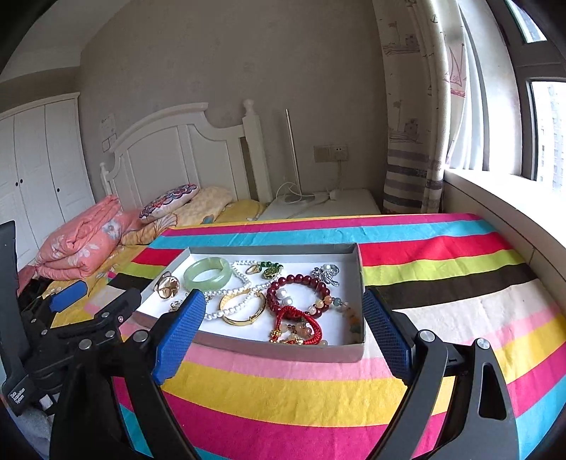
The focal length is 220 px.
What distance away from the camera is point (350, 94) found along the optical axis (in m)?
0.888

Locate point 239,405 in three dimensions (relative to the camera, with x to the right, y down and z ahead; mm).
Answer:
(-39, 149, 143)

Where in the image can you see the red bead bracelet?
(298, 294)

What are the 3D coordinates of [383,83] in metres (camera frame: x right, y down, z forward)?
(0.493, -0.747, 0.812)

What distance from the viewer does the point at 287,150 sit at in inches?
42.93

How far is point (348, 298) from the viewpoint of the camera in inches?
9.49

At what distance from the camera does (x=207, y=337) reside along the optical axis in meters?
0.192

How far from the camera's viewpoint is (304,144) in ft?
3.474

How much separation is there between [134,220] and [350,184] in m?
1.290

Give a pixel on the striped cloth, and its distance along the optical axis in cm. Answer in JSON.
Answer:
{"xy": [441, 283], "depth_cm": 22.7}

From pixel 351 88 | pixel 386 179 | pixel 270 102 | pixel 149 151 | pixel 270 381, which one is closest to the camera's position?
pixel 270 381

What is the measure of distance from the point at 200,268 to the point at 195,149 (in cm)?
106.2

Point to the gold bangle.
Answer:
(244, 308)

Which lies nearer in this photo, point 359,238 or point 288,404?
point 288,404

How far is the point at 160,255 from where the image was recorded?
42.8 centimetres

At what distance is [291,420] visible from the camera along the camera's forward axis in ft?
0.414

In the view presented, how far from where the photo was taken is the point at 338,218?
452mm

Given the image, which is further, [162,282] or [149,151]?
[149,151]

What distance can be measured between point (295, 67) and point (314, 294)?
3.623 ft

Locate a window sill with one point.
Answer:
[495,191]

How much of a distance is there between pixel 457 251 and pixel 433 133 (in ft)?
1.251
